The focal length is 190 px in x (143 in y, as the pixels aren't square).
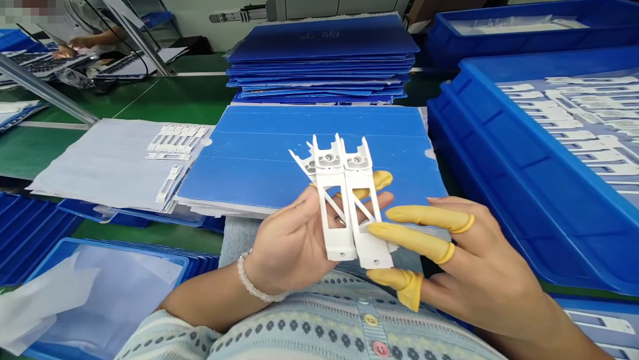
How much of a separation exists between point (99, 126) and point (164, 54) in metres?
0.855

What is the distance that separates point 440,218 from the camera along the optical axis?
15.6 centimetres

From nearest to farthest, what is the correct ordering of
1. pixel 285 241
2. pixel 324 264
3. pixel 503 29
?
1. pixel 285 241
2. pixel 324 264
3. pixel 503 29

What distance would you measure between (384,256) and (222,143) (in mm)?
409

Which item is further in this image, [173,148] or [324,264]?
[173,148]

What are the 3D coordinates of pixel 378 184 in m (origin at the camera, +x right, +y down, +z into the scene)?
(0.050, 0.004, 0.190)

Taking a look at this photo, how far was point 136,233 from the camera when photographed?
3.788ft

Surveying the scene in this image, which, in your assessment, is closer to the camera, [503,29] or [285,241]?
[285,241]

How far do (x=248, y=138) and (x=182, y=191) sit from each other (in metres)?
0.213

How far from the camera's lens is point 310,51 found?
0.480 m

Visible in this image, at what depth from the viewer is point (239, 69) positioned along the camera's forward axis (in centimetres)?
47.6

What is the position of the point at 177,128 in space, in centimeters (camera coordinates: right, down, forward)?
(-47.1, -22.7, 51.6)

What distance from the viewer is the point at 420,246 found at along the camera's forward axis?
154 millimetres

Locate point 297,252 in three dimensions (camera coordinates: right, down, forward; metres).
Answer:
(-0.021, 0.077, 0.162)

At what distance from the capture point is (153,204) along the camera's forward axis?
40.8cm

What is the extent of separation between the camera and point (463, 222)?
0.152m

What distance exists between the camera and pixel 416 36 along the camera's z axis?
3.346ft

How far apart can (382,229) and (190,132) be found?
62.9 centimetres

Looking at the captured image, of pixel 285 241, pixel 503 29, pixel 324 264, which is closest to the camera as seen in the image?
pixel 285 241

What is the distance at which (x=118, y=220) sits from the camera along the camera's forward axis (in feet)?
2.795

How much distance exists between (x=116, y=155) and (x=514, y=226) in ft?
3.206

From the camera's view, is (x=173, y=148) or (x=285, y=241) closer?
(x=285, y=241)

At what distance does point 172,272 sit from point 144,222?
0.752 metres
